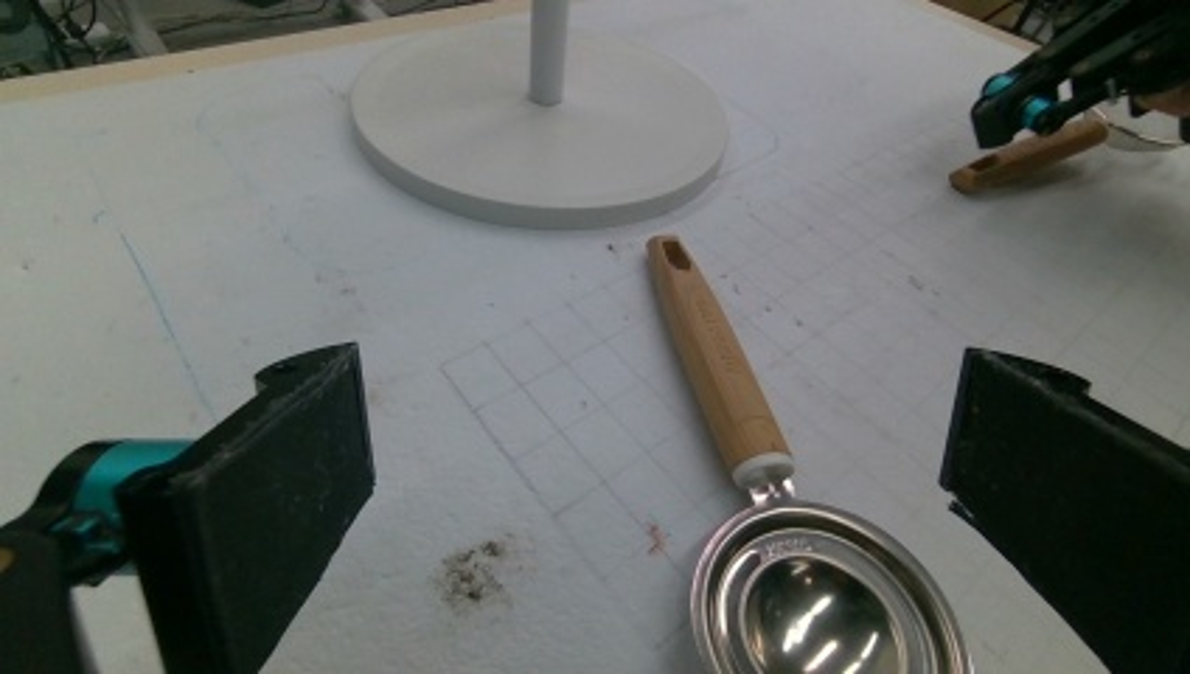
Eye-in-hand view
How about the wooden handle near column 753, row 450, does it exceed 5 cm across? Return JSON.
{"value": false}
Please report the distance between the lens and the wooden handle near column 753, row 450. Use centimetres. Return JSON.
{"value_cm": 19.2}
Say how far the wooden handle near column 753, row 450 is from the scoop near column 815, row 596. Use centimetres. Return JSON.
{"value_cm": 4.5}
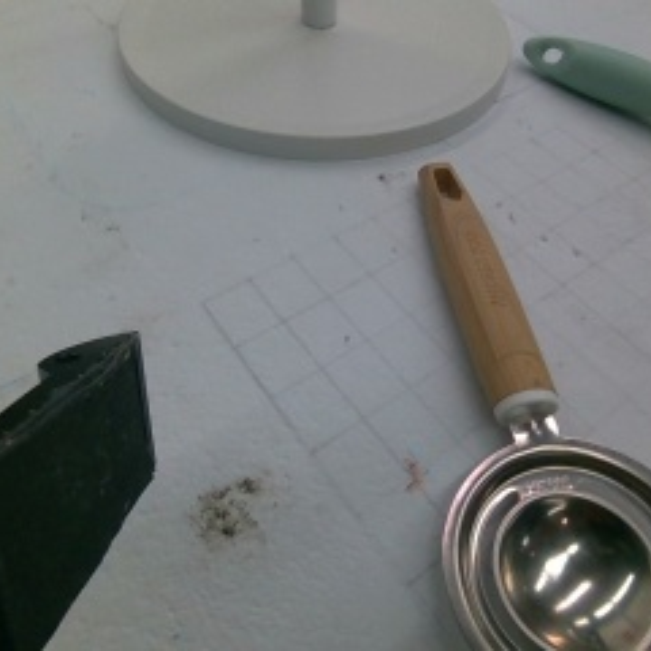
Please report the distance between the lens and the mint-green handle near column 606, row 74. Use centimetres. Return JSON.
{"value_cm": 29.3}
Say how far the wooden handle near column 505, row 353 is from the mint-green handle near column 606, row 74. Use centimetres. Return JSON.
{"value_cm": 18.7}
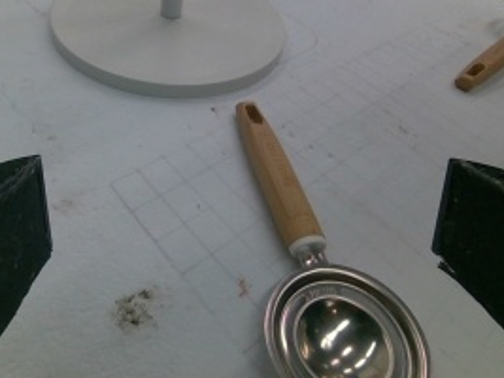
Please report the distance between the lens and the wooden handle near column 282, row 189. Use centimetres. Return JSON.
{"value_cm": 23.4}
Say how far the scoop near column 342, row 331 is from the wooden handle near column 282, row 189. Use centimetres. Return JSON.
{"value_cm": 7.8}
